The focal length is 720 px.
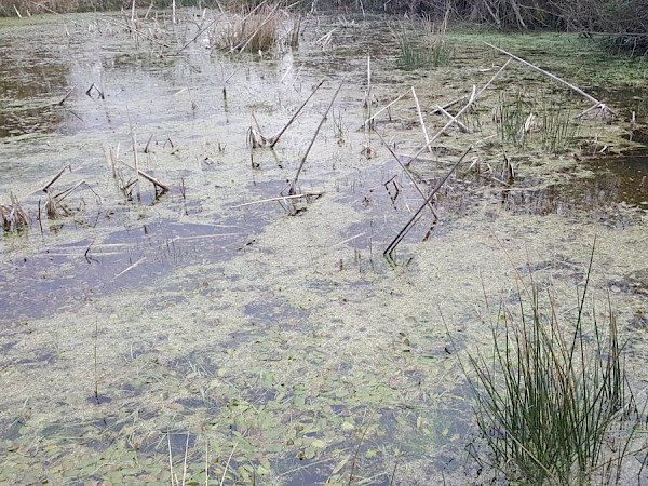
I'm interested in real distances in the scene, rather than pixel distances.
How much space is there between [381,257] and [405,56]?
139 inches

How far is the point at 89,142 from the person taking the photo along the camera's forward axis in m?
3.93

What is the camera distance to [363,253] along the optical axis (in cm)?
248

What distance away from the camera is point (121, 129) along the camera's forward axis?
418 cm

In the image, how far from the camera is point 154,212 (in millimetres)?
2925

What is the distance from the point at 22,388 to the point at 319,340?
2.45ft

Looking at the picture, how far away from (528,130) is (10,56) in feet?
16.7

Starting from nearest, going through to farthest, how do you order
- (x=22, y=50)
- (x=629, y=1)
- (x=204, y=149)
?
1. (x=204, y=149)
2. (x=629, y=1)
3. (x=22, y=50)

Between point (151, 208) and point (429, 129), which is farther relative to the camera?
point (429, 129)

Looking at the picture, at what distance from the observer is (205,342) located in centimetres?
199

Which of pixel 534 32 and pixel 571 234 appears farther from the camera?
pixel 534 32

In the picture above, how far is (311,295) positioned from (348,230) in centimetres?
52

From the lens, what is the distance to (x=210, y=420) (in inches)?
65.2

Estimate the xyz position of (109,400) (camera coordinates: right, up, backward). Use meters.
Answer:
(-0.51, -0.38, -1.75)

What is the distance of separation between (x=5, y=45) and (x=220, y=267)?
6.05 metres

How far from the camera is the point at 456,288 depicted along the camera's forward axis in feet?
7.24

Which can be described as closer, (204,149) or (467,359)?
(467,359)

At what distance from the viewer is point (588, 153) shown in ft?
11.2

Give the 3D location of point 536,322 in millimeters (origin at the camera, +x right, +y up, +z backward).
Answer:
(441, -165, -1477)

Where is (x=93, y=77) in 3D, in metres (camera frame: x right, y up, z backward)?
(-1.78, 1.28, -5.68)

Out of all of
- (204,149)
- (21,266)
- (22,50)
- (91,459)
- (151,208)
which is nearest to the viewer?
(91,459)

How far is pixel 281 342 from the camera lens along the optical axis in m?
1.96

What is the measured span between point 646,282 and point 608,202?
2.39 ft
